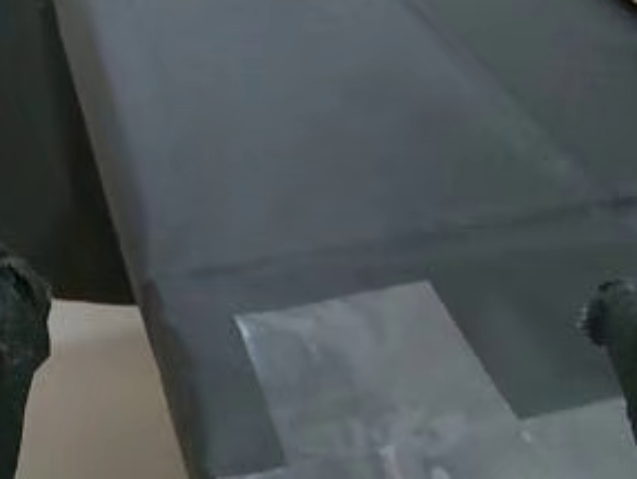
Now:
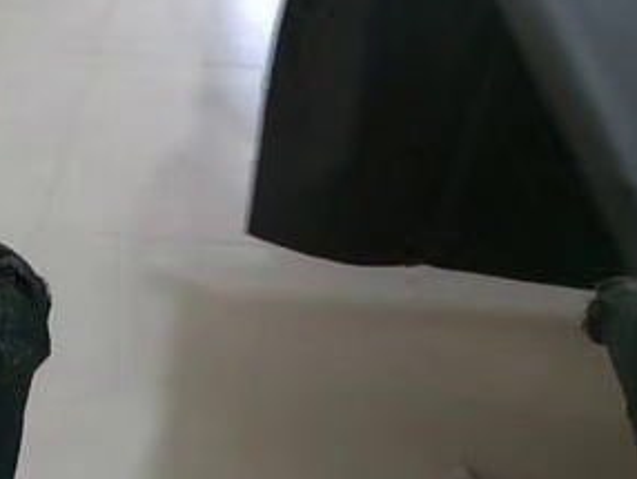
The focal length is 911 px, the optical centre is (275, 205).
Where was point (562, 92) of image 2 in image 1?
[102, 161]
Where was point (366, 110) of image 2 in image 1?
[70, 145]
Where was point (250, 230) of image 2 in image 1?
out of view
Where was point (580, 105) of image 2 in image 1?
[113, 176]
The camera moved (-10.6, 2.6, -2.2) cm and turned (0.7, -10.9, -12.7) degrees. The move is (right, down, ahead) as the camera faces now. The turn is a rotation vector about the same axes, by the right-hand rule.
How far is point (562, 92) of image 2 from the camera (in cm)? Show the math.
Same point in image 1: (102, 161)
Lens distortion: small
With the camera's turn undone = (102, 161) rotated by (-0.7, 10.9, 12.7) degrees = (288, 155)
Shift in x = 288 − 562 = -274 px
Pixels from centre = 288 − 275 = 13 px
Depth = (focal length × move right − pixels from centre × move ahead) / shift = (911 × (-10.6) − 13 × (-2.2)) / (-274) = (-9656.6 − (-28.6)) / (-274) = -9628 / (-274) = 35.1 cm
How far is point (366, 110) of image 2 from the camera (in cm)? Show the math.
Same point in image 1: (70, 145)
Lens distortion: small
With the camera's turn undone = (70, 145) rotated by (-0.7, 10.9, 12.7) degrees = (262, 134)
Shift in x = 262 − 366 = -104 px
Pixels from centre = 262 − 275 = -13 px
Depth = (focal length × move right − pixels from centre × move ahead) / shift = (911 × (-10.6) − (-13) × (-2.2)) / (-104) = (-9656.6 − 28.6) / (-104) = -9685.2 / (-104) = 93.1 cm
